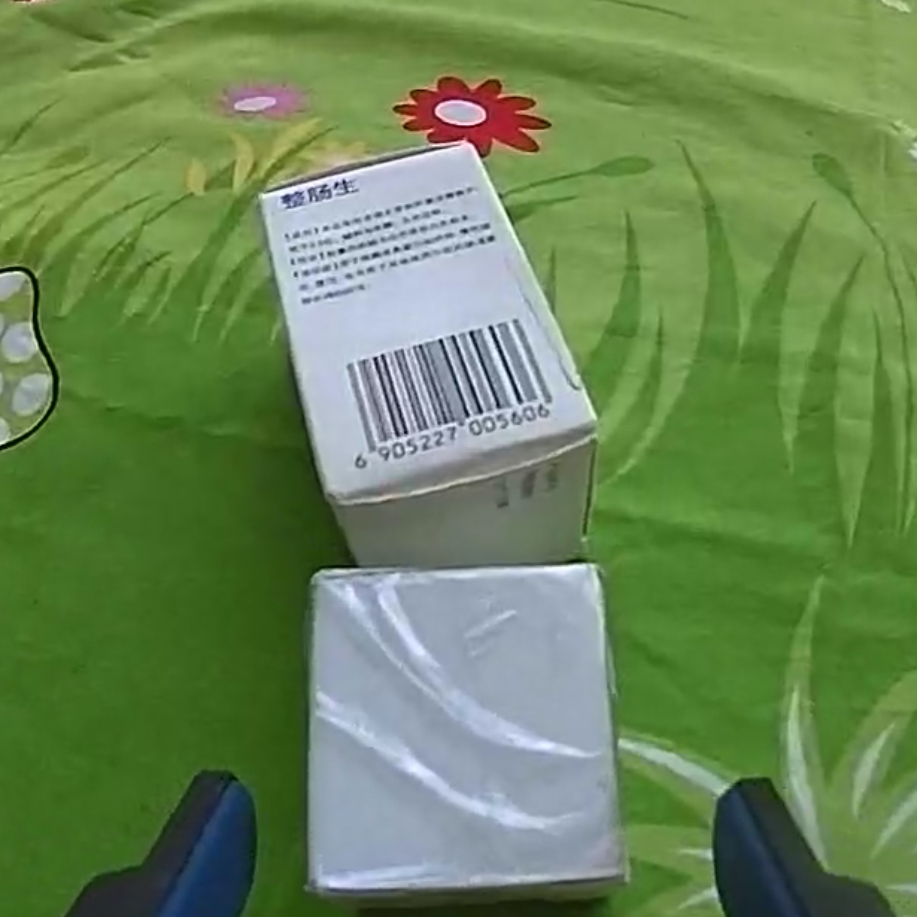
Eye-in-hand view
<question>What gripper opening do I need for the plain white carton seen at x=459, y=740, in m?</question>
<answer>0.04 meters</answer>
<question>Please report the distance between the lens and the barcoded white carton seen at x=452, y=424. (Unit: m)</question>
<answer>0.13 meters</answer>
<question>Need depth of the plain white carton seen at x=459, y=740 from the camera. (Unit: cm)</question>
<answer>11 centimeters</answer>
